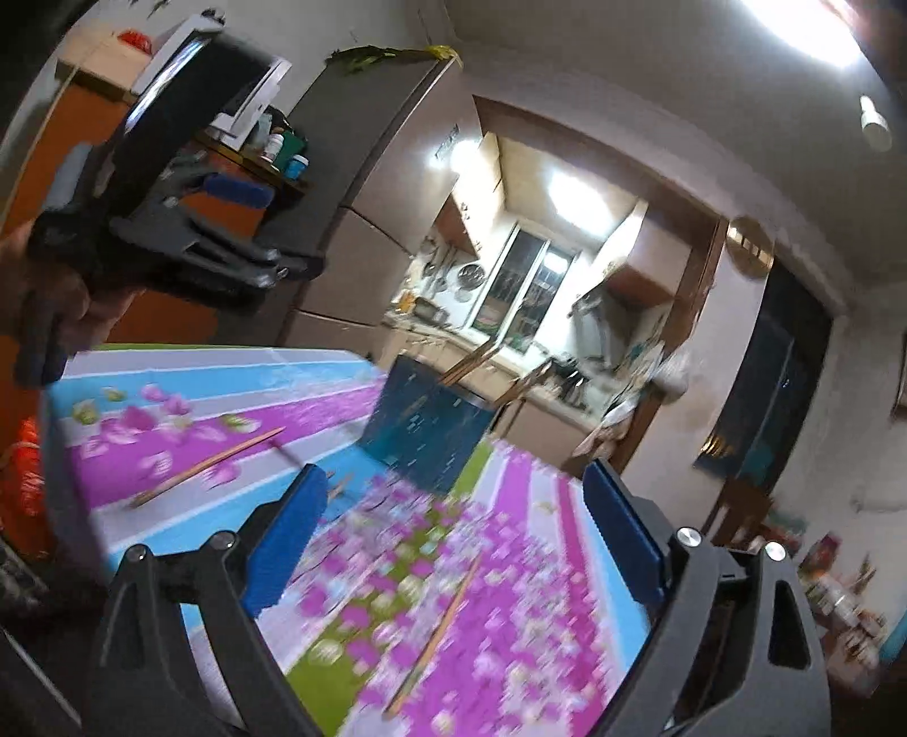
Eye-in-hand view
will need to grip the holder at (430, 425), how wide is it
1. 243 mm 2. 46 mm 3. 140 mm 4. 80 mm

3

